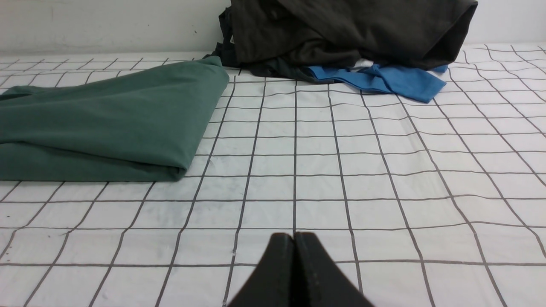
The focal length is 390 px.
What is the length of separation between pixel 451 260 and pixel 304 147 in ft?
0.64

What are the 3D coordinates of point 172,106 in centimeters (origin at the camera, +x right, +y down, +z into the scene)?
(-12.3, -6.1, 43.9)

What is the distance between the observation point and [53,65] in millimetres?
688

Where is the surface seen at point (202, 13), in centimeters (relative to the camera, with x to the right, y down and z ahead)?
(-14.0, -26.5, 69.6)

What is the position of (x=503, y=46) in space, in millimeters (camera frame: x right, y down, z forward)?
(390, -200, 683)

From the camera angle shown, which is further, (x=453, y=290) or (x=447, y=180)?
(x=447, y=180)

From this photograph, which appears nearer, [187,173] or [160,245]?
[160,245]

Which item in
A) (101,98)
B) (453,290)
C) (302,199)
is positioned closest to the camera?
(453,290)

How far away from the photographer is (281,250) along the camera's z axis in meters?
0.10

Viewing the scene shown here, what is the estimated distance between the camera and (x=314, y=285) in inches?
3.31

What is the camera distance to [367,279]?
11.11 inches

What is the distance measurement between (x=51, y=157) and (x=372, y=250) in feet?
1.06

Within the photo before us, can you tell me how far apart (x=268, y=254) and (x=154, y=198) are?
0.959 feet

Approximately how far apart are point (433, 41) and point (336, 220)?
1.132ft

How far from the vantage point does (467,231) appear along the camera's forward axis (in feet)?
1.05

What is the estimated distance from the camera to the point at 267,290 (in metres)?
0.08

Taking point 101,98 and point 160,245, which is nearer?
point 160,245

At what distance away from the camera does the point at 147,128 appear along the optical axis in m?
0.40

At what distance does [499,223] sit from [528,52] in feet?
1.54

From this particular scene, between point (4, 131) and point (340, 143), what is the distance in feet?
1.19

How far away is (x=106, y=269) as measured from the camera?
29.8cm

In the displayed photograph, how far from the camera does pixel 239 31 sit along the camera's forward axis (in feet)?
1.97

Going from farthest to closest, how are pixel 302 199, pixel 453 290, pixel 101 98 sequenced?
pixel 101 98
pixel 302 199
pixel 453 290
